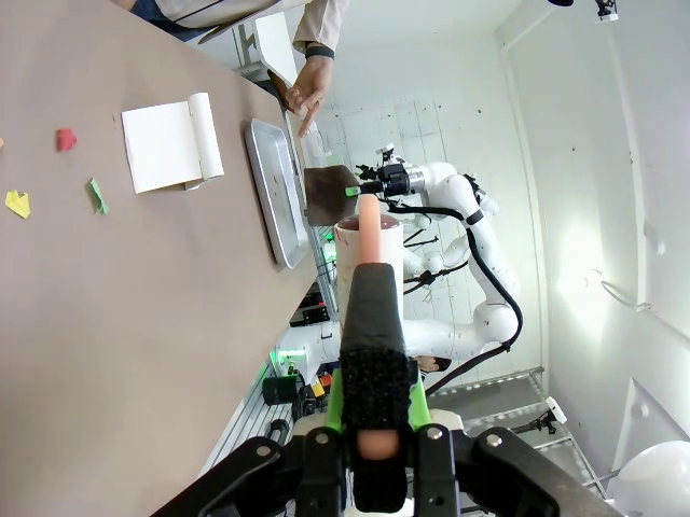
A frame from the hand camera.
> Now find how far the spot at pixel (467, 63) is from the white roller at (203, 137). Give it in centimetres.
roughly 386.8 centimetres
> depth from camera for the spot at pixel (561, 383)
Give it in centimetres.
roughly 355.1 centimetres
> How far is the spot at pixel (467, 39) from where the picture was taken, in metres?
roughly 3.422 metres
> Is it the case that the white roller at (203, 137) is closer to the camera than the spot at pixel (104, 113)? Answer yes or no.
no
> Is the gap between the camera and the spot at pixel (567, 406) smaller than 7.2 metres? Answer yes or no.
yes
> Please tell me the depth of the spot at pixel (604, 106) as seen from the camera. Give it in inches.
roughly 81.9 inches
